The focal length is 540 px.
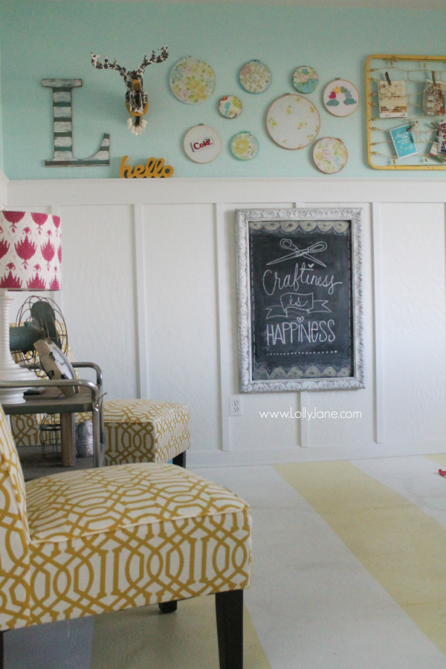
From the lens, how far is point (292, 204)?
324 centimetres

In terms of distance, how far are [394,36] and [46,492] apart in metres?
3.33

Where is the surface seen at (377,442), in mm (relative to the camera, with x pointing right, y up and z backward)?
(952, -664, -3332)

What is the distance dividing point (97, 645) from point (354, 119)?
3.04 metres

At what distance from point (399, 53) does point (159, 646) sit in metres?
3.38

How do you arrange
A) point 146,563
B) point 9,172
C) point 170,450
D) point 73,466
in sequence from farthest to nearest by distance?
point 9,172 → point 170,450 → point 73,466 → point 146,563

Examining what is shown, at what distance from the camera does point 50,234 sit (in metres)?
1.82

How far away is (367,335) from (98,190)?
1814 millimetres

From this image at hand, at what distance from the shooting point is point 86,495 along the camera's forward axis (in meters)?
1.13

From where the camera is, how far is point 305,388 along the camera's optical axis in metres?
3.25

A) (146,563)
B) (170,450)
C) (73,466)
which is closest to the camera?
(146,563)

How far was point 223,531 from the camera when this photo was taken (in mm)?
1106

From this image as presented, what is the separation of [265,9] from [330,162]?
3.19 feet

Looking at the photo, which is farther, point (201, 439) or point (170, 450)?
point (201, 439)

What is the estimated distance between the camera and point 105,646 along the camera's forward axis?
1.37m

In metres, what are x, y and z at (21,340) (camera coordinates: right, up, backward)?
(-0.84, -0.03, -2.26)

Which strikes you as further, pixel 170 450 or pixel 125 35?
pixel 125 35

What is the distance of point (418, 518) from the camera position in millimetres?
2207

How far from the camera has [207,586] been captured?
1.11 m

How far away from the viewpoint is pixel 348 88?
326 centimetres

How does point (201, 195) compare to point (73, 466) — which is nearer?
point (73, 466)

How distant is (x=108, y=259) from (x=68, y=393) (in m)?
1.49

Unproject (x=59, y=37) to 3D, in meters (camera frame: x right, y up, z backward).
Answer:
(-0.94, 1.70, -3.11)
